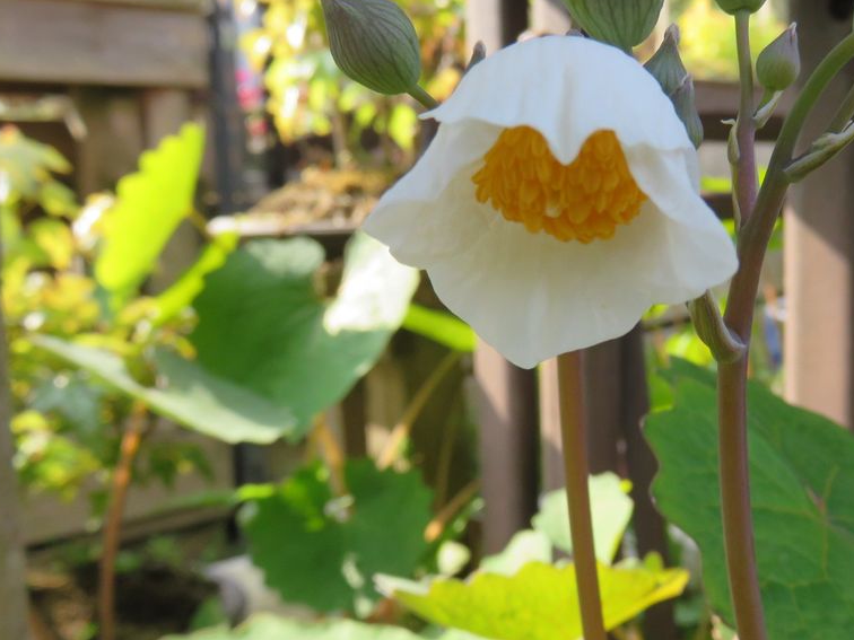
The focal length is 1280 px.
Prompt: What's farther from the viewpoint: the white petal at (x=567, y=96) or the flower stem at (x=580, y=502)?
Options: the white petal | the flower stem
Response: the flower stem

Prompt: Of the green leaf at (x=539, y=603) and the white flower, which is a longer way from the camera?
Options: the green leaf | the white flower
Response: the green leaf

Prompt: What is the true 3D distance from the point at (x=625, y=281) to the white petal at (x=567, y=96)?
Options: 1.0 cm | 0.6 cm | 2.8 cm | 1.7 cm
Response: 2.8 cm

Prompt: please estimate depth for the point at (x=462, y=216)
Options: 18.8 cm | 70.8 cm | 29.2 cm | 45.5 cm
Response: 18.8 cm

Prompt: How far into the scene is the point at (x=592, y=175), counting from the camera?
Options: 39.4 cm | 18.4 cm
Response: 18.4 cm

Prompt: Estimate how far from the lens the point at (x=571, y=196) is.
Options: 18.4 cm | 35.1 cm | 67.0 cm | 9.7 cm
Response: 18.4 cm

